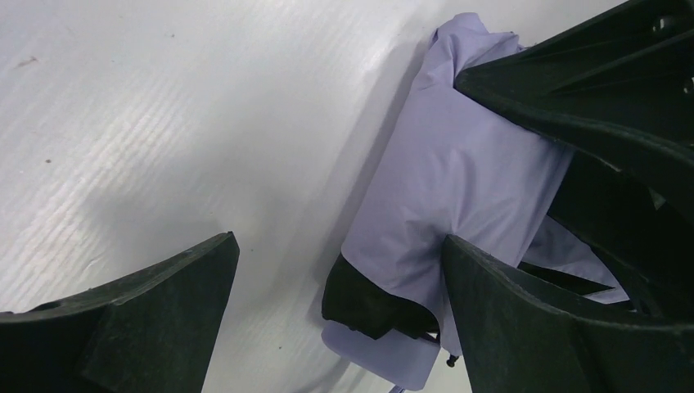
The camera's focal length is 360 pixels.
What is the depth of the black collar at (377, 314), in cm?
15.8
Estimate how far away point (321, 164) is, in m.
0.176
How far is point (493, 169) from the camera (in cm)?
14.7
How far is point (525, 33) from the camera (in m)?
0.229
